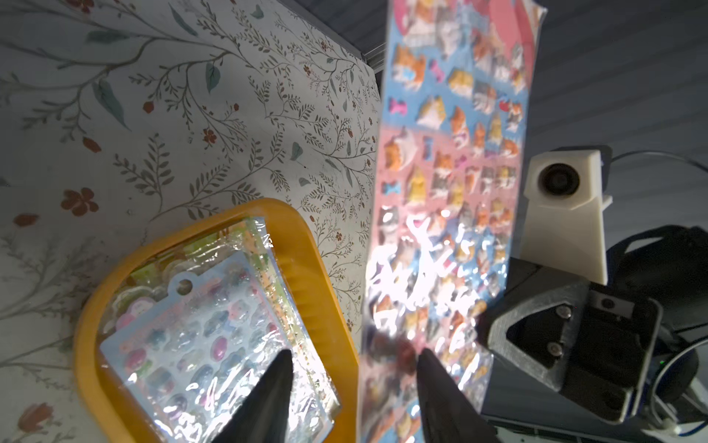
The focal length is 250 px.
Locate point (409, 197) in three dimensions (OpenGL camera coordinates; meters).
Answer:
(0.017, 0.007, -0.075)

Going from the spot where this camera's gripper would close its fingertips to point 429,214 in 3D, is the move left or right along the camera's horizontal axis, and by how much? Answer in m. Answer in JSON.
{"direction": "right", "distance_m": 0.024}

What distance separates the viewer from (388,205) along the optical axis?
0.071 meters

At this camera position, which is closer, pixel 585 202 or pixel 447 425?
pixel 447 425

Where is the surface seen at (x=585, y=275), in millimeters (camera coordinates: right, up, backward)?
(143, -32, -153)

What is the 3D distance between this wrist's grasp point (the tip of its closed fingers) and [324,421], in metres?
0.210

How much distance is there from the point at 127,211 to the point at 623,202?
77.4 centimetres

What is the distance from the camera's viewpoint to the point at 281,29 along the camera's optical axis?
0.350 meters

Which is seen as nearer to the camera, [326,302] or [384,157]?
[384,157]

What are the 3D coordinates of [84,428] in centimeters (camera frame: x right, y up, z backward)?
(-15.4, -11.1, -14.1)

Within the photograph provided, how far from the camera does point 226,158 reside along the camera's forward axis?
0.244 meters

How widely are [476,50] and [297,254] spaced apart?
0.199 m

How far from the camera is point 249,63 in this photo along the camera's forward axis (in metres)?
0.289

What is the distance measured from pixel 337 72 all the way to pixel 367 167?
0.575 ft

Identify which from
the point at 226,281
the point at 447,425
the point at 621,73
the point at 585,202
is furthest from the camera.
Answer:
the point at 621,73

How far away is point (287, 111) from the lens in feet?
1.088

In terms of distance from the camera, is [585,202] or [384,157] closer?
[384,157]

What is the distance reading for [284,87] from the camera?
1.095ft

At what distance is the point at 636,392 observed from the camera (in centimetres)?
12.7

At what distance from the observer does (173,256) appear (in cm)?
16.0

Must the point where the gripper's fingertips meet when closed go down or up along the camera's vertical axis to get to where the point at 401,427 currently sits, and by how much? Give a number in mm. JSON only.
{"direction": "down", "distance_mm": 22}

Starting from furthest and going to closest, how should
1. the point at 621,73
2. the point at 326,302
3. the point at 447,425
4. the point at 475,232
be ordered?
the point at 621,73, the point at 326,302, the point at 475,232, the point at 447,425

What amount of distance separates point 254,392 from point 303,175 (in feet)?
0.958

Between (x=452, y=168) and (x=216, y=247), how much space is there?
0.548ft

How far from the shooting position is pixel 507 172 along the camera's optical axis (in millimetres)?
101

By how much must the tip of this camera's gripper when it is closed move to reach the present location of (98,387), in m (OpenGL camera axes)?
(-0.109, -0.016, -0.010)

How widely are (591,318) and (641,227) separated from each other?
564 millimetres
